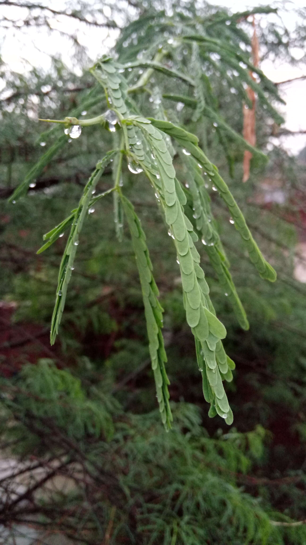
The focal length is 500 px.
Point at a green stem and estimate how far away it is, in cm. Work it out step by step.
Pixel: (78, 121)
Edges: (38, 120), (104, 120)
Apparent size = 104 − 38 = 66 px
True size ≈ 2.0 cm
Distance from the camera = focal length × true size ÷ apparent size = 500 × 2.0 ÷ 66 = 15.2 cm
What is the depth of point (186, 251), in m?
0.127
